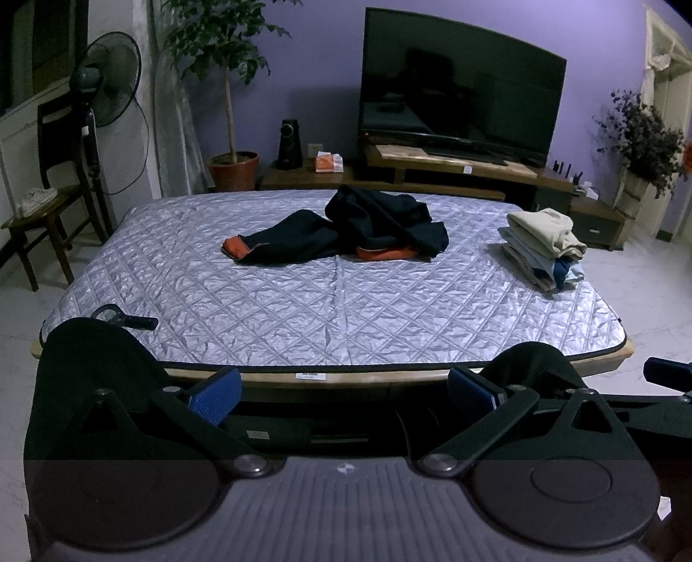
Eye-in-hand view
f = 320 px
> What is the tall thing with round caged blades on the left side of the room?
A standing fan
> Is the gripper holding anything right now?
No, the gripper isn't holding anything.
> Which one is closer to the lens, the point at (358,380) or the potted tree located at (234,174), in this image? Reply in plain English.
Between the point at (358,380) and the potted tree located at (234,174), the one that comes first in depth is the point at (358,380).
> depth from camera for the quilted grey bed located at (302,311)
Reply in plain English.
The quilted grey bed located at (302,311) sits 0.555 metres from the camera.
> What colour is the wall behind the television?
Purple
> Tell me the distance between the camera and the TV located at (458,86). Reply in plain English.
From the lens, the TV located at (458,86) is about 1.230 metres away.
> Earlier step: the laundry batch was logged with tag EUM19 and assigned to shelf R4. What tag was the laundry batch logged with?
The laundry batch was logged with tag EUM19.
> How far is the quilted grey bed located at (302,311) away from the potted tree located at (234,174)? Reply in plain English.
distance from the quilted grey bed located at (302,311) to the potted tree located at (234,174) is roughly 1.028 metres
